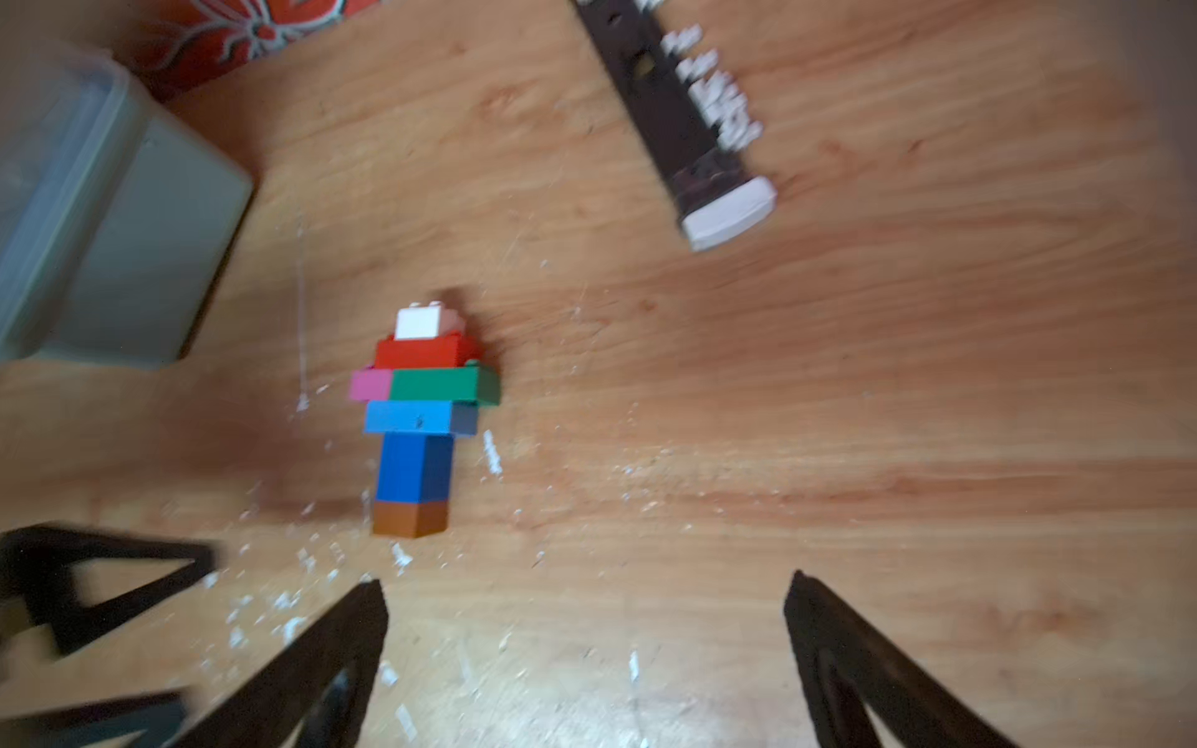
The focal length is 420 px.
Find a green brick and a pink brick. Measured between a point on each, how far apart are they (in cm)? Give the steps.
Green brick: at (471, 383), depth ~ 25.4 cm
Pink brick: at (371, 380), depth ~ 27.4 cm
Difference across the image ~ 7.1 cm
Depth difference = 27.4 - 25.4 = 2.0 cm
Distance = sqrt(difference across the image**2 + depth difference**2) = sqrt(7.1**2 + 2.0**2) = 7.4 cm
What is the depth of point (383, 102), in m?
0.38
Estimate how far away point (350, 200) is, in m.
0.37
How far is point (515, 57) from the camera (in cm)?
34.6
